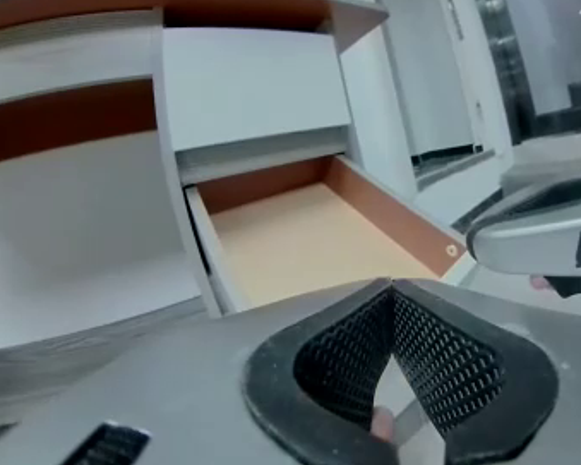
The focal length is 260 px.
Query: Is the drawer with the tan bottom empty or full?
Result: It looks empty
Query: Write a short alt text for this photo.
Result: Gripper in front of a white cabinet
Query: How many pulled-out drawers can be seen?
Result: There is one pulled-out drawer.
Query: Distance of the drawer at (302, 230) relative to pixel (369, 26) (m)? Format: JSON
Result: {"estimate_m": 0.314}
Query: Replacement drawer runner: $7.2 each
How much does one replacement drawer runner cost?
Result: One replacement drawer runner costs $7.2.
